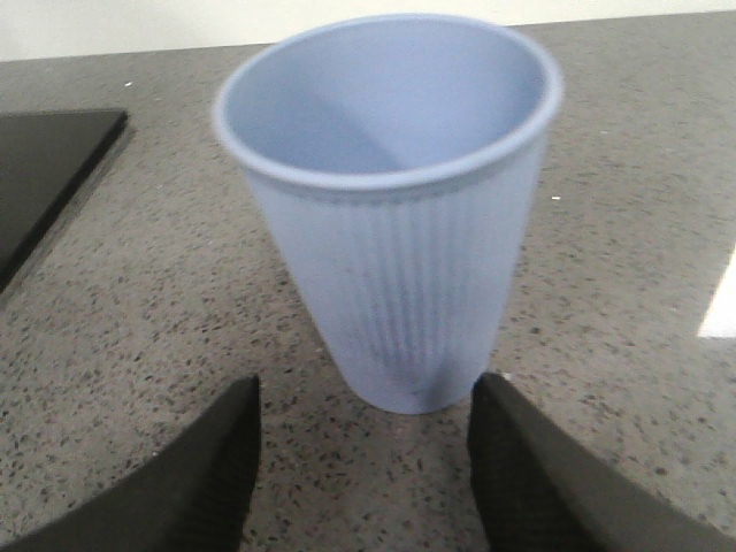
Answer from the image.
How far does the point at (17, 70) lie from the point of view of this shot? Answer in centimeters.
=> ~44.8cm
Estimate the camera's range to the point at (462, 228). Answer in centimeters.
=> ~12.1cm
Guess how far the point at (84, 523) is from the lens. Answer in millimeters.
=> ~68mm
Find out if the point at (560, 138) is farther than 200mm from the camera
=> yes
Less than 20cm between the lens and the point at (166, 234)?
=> no
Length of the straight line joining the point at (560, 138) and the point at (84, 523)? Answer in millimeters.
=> ~289mm
